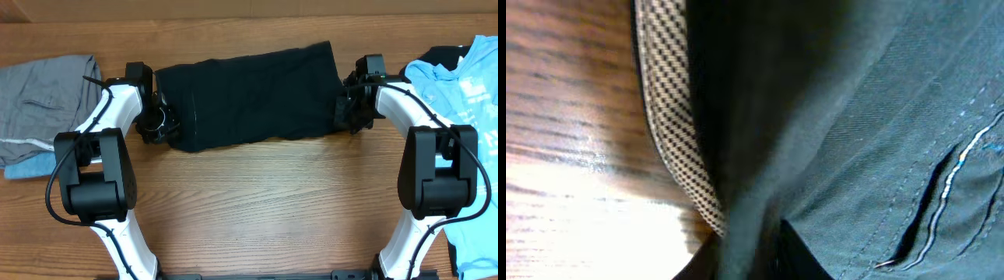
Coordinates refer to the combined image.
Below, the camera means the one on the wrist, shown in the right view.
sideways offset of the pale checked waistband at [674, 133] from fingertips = 0.02 metres left.
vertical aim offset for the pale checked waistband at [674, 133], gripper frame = 0.04 metres up.
